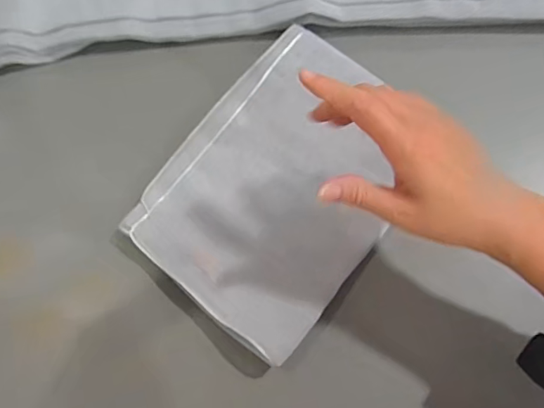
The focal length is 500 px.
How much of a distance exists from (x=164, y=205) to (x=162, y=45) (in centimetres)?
18.1

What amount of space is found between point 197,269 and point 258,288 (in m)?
0.057

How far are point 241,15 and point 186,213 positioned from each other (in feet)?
0.709

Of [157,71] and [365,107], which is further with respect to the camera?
[157,71]

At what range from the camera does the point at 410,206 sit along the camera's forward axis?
0.323m

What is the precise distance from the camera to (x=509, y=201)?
1.038 ft

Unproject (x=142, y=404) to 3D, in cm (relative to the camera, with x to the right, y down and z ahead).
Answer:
(-12.7, 19.7, 48.8)

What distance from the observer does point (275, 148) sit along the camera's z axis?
0.480 meters

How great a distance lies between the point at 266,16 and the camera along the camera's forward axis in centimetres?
51.1

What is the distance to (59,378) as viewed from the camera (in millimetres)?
464

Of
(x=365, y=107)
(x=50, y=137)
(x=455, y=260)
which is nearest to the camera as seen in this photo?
(x=365, y=107)

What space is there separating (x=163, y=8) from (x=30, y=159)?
20.8 centimetres

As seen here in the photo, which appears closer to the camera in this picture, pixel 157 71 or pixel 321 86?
pixel 321 86

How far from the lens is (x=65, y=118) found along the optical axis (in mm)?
510

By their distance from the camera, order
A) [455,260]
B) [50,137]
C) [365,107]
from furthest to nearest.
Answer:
1. [50,137]
2. [455,260]
3. [365,107]

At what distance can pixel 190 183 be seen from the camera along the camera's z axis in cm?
47.1

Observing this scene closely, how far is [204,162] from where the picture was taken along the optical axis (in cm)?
47.7

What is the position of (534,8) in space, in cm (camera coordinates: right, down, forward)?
(27.0, -20.1, 51.1)

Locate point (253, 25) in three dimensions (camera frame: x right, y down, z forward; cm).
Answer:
(-1.9, -18.4, 51.2)

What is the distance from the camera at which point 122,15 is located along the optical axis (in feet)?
1.718

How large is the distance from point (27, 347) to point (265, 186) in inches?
10.45

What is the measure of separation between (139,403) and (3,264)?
18.6 centimetres
